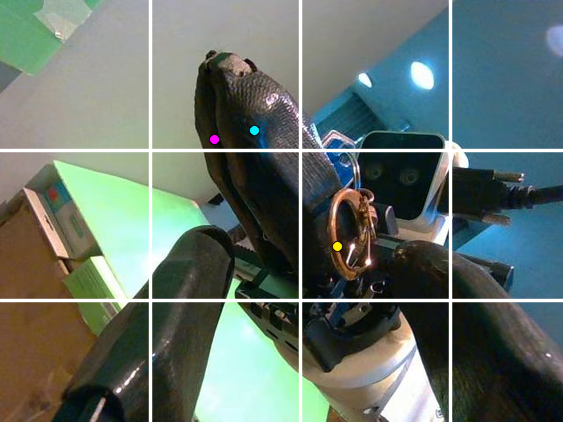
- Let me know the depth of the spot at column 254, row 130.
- 8.1 cm
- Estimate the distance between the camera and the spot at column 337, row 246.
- 10.1 cm
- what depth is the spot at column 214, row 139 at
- 8.9 cm
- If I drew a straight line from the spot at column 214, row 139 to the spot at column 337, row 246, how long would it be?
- 4.4 cm
